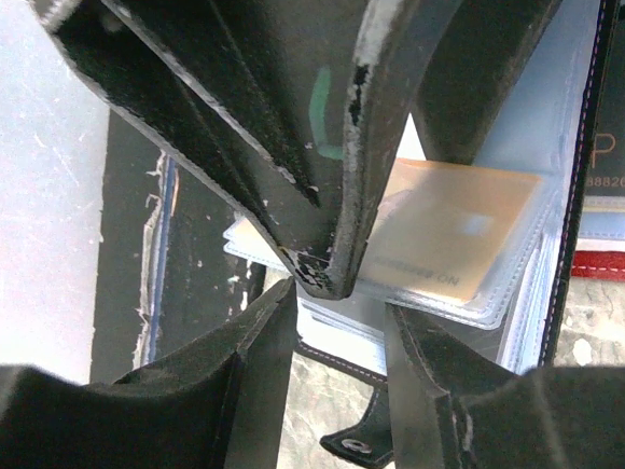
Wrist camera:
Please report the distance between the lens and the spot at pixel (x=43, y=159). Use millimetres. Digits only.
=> 322
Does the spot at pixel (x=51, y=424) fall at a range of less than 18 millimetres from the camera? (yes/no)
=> No.
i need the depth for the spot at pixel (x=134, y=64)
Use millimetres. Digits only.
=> 88
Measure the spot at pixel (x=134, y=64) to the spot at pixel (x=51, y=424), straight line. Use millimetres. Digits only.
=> 70
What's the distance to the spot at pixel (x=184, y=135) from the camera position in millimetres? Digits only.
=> 96
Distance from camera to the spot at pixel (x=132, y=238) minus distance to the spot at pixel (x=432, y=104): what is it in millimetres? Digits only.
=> 128
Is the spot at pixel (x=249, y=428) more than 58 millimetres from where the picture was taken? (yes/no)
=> Yes.
